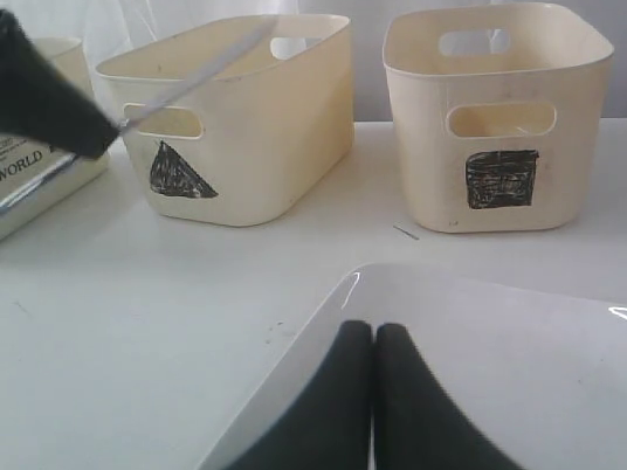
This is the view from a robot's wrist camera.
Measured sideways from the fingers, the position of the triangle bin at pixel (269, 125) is 8 centimetres to the left.
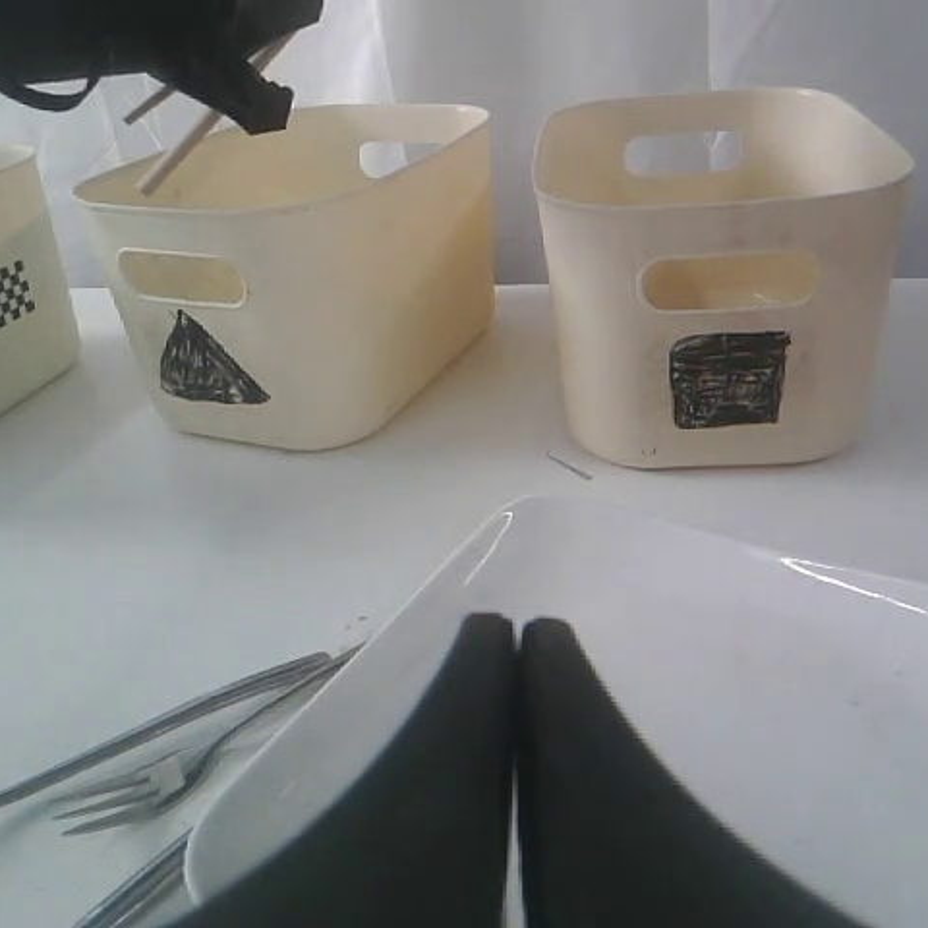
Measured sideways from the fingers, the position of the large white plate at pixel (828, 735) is 11 centimetres to the right.
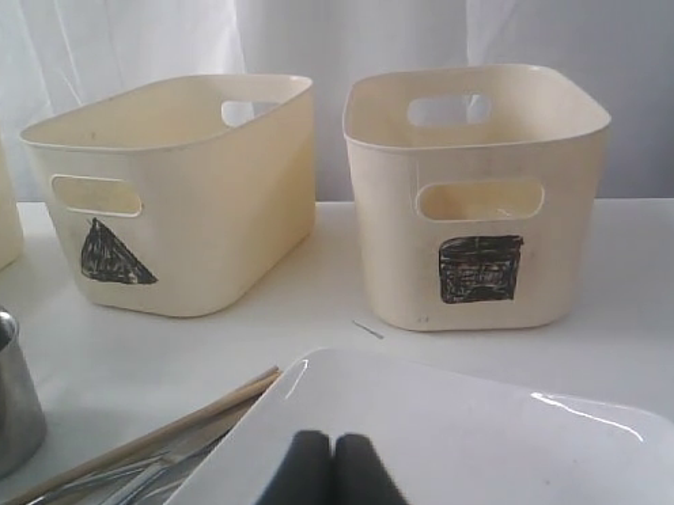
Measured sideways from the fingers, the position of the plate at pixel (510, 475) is 9 centimetres to the right.
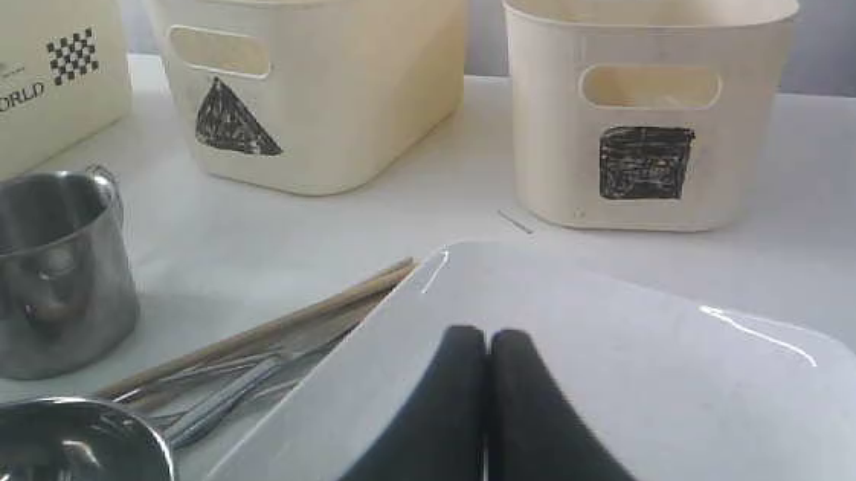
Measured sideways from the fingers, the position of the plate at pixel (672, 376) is 9 centimetres to the right.
